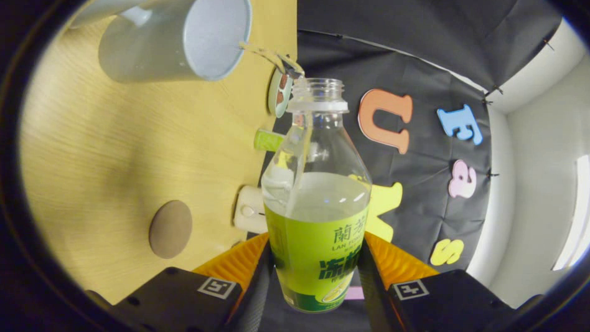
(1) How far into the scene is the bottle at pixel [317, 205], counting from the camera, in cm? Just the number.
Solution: 9.2
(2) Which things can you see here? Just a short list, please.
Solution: Bottle, gripper, grey cup, brown disc, colourful letters, wooden table
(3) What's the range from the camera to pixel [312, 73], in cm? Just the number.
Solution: 80.5
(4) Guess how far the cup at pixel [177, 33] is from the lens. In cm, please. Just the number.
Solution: 6.7
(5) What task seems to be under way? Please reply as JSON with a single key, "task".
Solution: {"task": "gripping and holding a bottle"}
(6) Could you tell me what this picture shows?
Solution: A gripper with orange and black fingers holds an open plastic bottle with a green label near a wooden table, with colourful letters on a dark backdrop.
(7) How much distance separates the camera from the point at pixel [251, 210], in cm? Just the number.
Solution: 64.8
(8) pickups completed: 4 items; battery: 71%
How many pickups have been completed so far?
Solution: So far, 4 items have been picked up.
